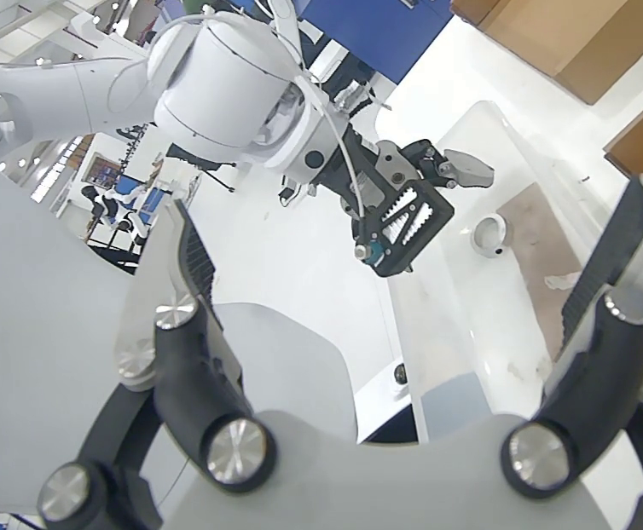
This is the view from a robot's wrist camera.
[request] Is the camera closer to the spot at pixel (340, 296) than to the spot at pixel (130, 407)?
[A] Yes
[B] No
[reply] B
[request] Estimate the camera's range to the spot at pixel (642, 331).
[A] 7 centimetres
[B] 13 centimetres
[reply] A
[request] Estimate the camera's range to the spot at pixel (53, 449).
[A] 58 centimetres
[B] 91 centimetres
[C] 37 centimetres
[reply] C
[request] Tell me the distance from the viewpoint to the spot at pixel (111, 434).
[A] 18 centimetres
[B] 4 centimetres
[C] 39 centimetres
[D] 9 centimetres
[reply] D
[request] How far apart, point to point, are the spot at pixel (340, 296) and the spot at pixel (642, 331)?
[A] 28 centimetres
[B] 194 centimetres
[C] 53 centimetres
[D] 102 centimetres
[reply] B
[request] Who's closer to the camera, the spot at pixel (268, 327) or the spot at pixel (307, 278)?
[A] the spot at pixel (307, 278)
[B] the spot at pixel (268, 327)
[reply] B
